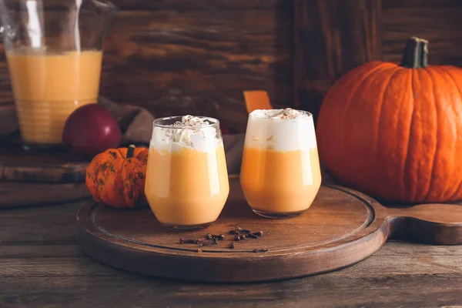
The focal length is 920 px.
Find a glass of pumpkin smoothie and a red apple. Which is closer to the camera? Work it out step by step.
Glass of pumpkin smoothie: pixel (186, 172), depth ≈ 88.3 cm
Red apple: pixel (91, 130), depth ≈ 111.4 cm
Comparison: 88.3 < 111.4
Answer: glass of pumpkin smoothie
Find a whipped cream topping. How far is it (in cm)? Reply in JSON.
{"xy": [280, 130], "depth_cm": 92.4}
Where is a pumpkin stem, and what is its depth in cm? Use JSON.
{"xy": [415, 53], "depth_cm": 105.5}
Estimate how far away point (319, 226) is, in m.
0.92
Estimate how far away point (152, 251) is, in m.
0.85
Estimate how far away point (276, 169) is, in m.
0.93
